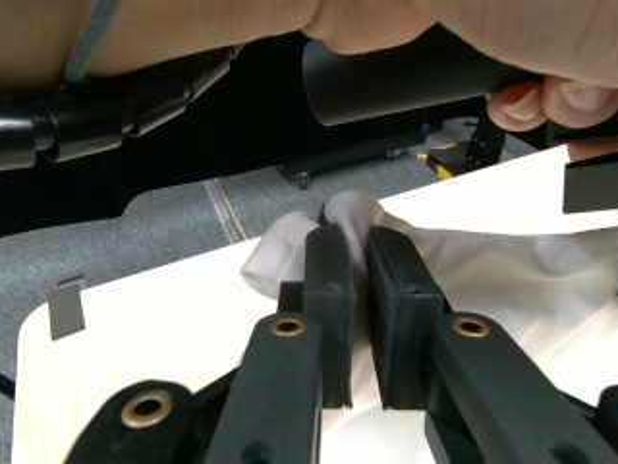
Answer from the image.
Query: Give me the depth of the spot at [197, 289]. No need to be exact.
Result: Roughly 31 centimetres.
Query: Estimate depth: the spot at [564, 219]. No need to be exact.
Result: Close to 37 centimetres.
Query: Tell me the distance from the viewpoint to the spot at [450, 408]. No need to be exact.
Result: The depth is 8 centimetres.
